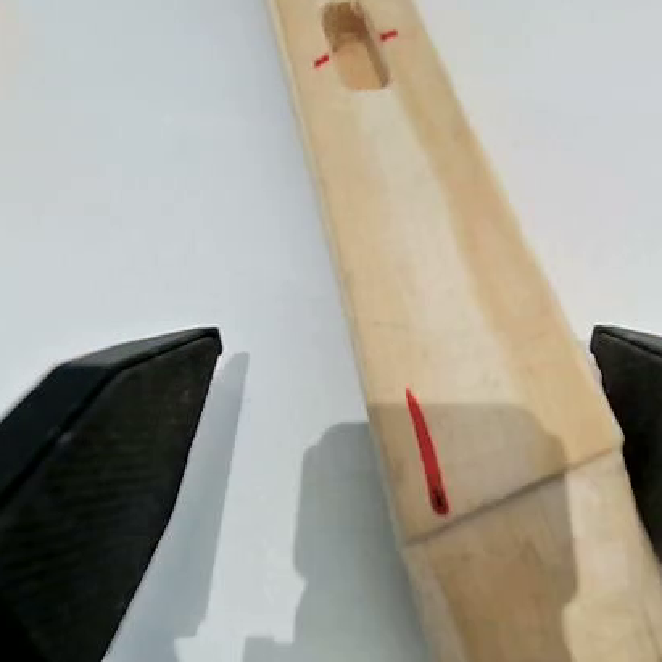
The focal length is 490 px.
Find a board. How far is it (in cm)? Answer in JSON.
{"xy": [532, 569], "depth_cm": 6.7}
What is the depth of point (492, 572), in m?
0.067
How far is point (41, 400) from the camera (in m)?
0.064
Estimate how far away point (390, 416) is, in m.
0.077
